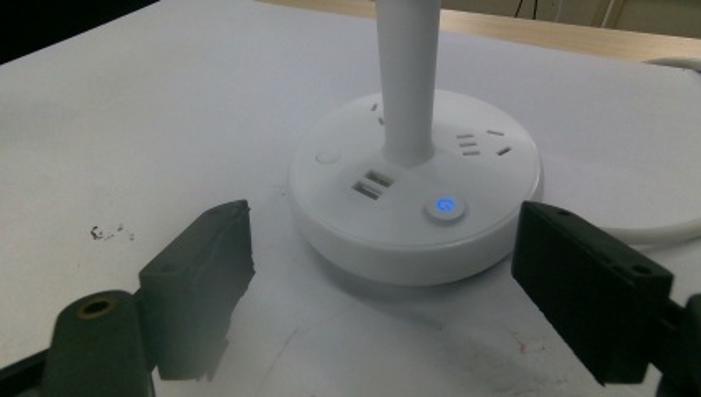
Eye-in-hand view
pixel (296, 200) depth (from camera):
0.16 m.
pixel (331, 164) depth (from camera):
0.17 m.
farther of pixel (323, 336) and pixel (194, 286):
Pixel (323, 336).
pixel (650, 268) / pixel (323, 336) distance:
0.11 m.
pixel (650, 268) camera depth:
0.06 m.
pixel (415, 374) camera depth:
0.13 m.
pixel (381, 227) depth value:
0.14 m.
